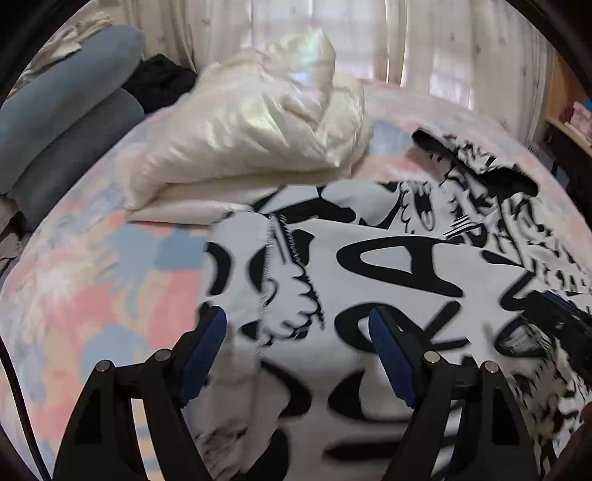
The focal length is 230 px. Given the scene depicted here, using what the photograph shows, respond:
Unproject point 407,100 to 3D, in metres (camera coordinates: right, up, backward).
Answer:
(0.385, 0.511, -0.596)

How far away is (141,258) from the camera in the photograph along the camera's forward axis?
0.663ft

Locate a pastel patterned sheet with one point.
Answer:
[92, 281]

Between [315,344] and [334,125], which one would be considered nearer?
[315,344]

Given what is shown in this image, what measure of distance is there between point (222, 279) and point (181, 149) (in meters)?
0.127

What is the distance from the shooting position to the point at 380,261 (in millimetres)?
173

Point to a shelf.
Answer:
(571, 134)

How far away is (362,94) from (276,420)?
0.389m

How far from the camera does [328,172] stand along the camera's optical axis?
19.9 cm

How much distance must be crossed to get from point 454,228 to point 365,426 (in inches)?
8.57

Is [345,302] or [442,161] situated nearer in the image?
[345,302]

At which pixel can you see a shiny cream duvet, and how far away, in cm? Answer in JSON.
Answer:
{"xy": [255, 122], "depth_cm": 16.2}

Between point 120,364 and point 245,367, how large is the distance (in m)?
0.113

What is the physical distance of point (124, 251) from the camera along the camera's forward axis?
0.681 feet

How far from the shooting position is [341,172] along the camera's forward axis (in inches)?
8.13

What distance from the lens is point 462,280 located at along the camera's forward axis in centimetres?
16.4

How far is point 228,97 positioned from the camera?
17.9 cm

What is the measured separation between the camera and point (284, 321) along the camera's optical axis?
0.146m

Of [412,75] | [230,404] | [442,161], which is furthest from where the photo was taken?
[412,75]

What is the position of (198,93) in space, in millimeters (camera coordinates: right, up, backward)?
(-127, 200, -224)
